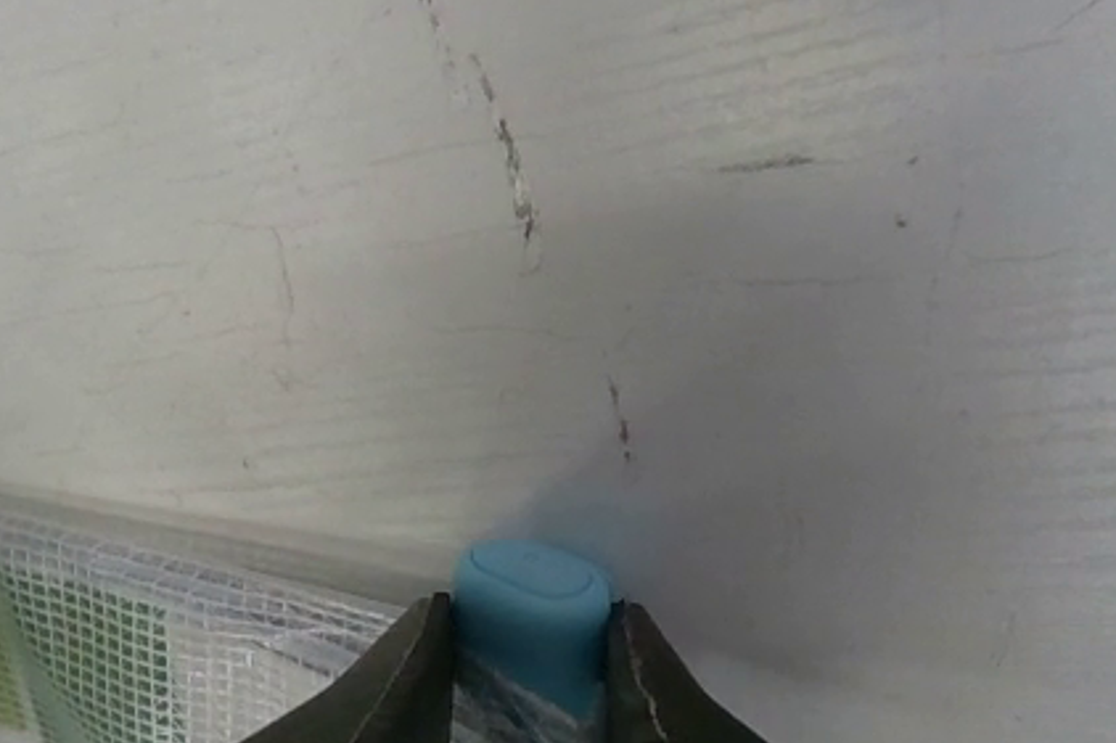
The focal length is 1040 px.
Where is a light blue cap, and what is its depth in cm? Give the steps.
Position in the image: (532, 604)
Endpoints: (521, 685), (539, 544)
Apparent size = sqrt((539 - 521)**2 + (685 - 544)**2) = 142 px
Physical size ~ 2.1 cm
Depth = focal length * physical size / apparent size = 1040 * 2.1 / 142 = 15.4 cm
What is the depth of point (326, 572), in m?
0.167
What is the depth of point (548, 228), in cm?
13.1
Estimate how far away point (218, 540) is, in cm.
17.2
